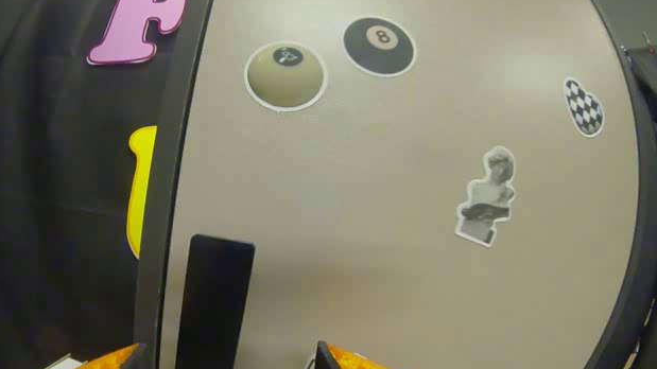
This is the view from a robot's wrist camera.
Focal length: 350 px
Q: Distance from camera to the surface at (357, 97): does it exceed 15 inches? Return JSON.
A: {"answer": false}
Q: Check which of the surface at (404, 105) and the surface at (7, 201) is farther from the camera. Return JSON.
A: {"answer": "surface at (7, 201)"}
Q: Work out how far the surface at (357, 97) is from the surface at (404, 105). Use inches. Return JSON.
A: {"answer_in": 1.1}
